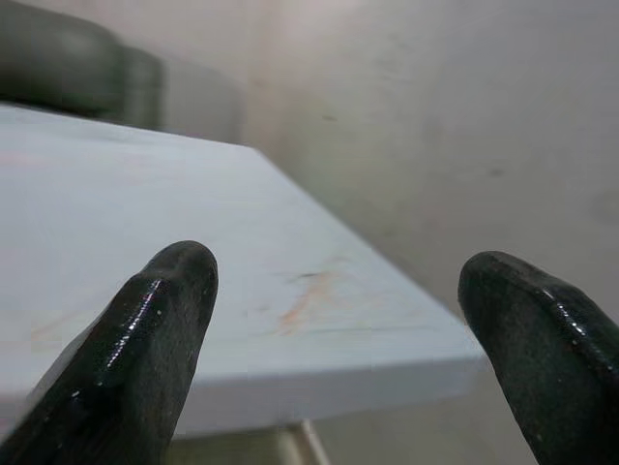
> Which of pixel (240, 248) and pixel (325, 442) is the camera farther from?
Pixel (325, 442).
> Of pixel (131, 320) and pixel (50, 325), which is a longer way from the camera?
Pixel (50, 325).
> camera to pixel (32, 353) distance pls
20.9 cm.
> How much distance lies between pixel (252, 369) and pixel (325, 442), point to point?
78.9 cm.
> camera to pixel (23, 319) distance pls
23.0 cm.
